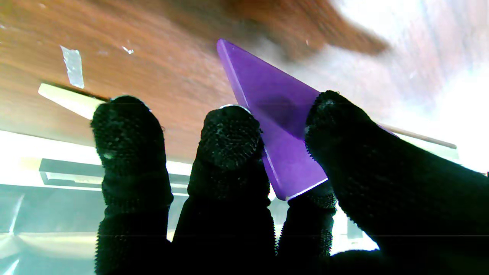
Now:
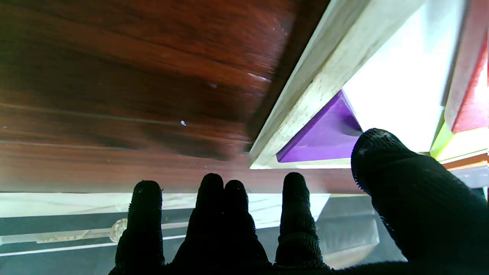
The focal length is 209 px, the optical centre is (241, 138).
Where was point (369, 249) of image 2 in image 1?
hidden
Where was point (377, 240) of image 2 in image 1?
hidden
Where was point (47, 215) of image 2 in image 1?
[83, 163]
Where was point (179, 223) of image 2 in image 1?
[177, 185]
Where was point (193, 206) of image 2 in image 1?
[188, 174]
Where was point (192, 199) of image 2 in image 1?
[188, 169]
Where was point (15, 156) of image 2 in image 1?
hidden
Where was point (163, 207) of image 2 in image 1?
[167, 171]
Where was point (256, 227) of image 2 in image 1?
hidden
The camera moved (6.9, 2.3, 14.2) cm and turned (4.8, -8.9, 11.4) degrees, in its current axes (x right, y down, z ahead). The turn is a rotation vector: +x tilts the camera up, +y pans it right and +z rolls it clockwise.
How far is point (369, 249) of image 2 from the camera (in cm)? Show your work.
In image 1: hidden, so can't triangulate
Depth by eye ≈ 61.9 cm
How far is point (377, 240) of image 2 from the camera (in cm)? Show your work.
In image 1: hidden, so can't triangulate
Depth by eye ≈ 64.6 cm
